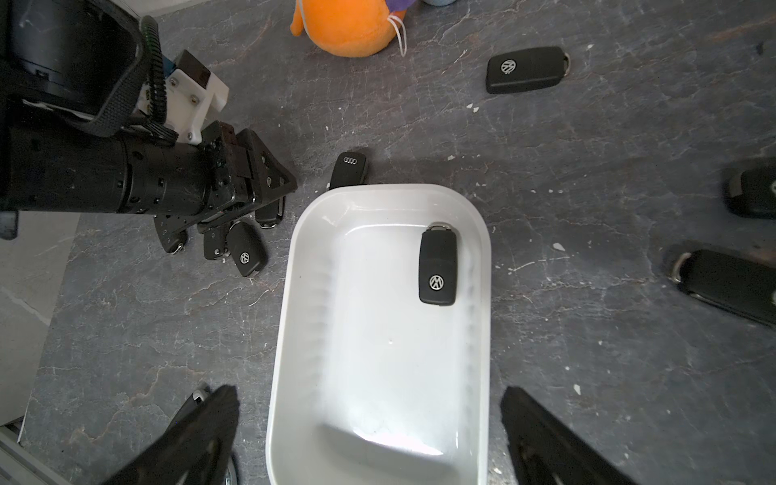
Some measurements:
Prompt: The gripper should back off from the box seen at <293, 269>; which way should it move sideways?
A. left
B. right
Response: B.

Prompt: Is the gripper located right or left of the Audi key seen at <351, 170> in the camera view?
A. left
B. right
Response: B.

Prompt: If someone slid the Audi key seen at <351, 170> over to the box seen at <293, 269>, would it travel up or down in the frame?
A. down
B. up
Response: A.

